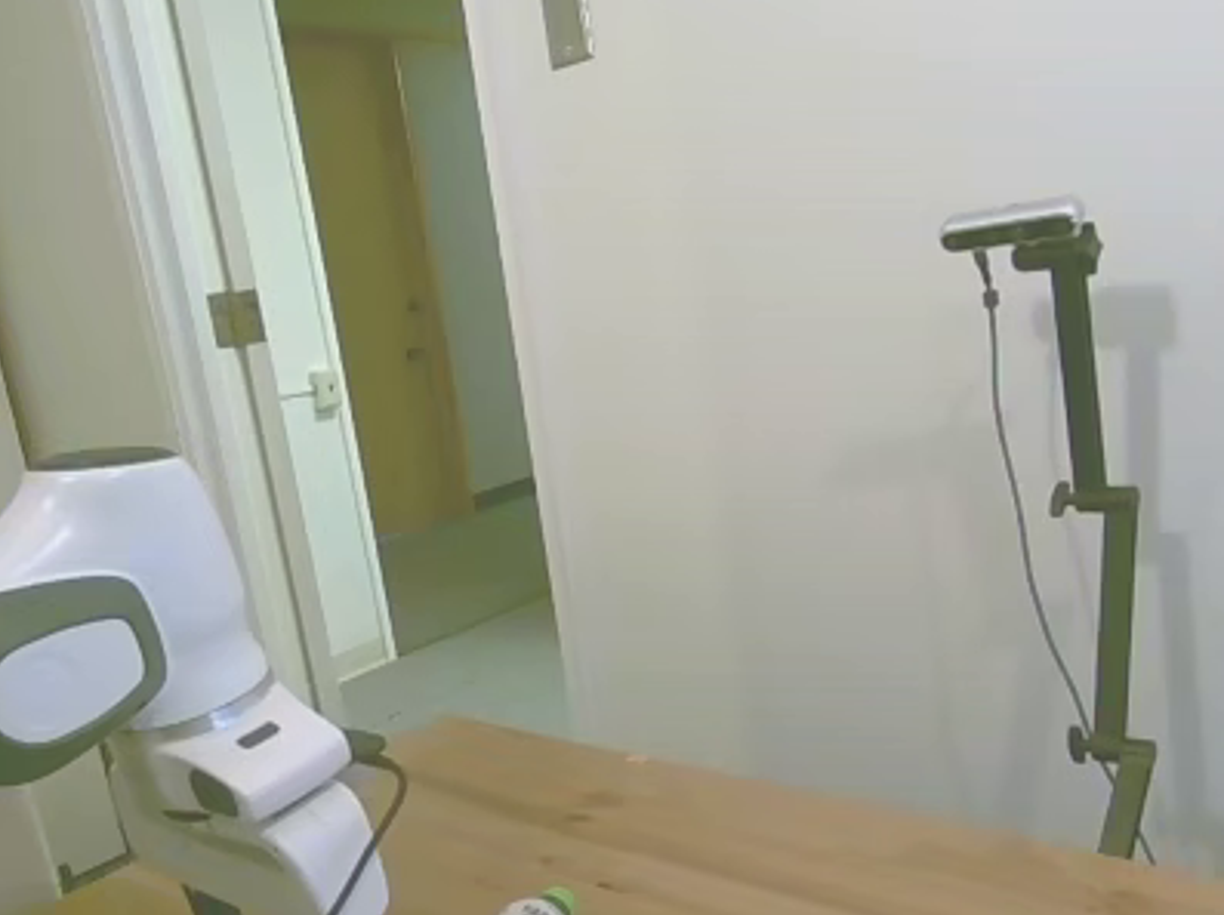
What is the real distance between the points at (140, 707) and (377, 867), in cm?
14.3
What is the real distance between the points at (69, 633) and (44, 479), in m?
0.084
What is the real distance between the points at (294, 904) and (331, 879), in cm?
3.6
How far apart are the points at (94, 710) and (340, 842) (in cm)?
13.4
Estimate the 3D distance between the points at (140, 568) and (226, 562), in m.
0.048
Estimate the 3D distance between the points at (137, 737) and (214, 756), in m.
0.042
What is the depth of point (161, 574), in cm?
58.0
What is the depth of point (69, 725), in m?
0.534
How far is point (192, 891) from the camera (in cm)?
71.2
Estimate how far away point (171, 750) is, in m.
0.601
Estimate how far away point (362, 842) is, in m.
0.613
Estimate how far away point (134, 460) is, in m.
0.578
